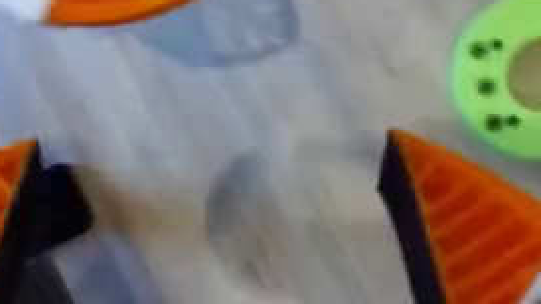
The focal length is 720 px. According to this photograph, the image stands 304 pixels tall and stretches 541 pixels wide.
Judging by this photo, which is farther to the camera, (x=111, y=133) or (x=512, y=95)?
(x=111, y=133)

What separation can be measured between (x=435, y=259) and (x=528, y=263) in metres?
0.02

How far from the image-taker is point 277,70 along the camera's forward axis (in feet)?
1.37

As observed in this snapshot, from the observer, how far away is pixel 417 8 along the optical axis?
1.313 feet

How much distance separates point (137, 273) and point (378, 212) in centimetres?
15.1

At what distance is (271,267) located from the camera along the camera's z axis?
428mm

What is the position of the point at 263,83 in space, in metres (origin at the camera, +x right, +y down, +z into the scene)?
(-0.005, -0.040, 0.420)

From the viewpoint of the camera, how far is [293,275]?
426 mm

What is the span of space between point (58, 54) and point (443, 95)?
23.2cm

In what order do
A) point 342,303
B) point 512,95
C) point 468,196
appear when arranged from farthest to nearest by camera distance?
1. point 342,303
2. point 512,95
3. point 468,196

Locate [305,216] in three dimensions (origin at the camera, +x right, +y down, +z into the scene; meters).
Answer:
(0.019, 0.037, 0.422)

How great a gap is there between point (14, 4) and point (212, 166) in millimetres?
196

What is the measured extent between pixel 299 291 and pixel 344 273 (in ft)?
0.09

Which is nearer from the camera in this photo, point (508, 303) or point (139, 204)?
point (508, 303)

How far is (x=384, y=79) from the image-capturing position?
0.41 metres

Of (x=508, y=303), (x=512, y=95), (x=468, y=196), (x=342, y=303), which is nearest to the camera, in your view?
(x=508, y=303)

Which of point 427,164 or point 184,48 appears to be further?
point 184,48

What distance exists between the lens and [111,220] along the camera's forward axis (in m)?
0.44

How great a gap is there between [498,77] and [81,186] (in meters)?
0.25

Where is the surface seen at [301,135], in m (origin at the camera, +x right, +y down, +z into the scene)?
(0.017, -0.010, 0.418)

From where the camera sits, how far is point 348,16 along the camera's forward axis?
1.337ft

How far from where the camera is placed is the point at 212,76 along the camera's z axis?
0.42 metres

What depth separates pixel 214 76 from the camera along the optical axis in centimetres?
42.4
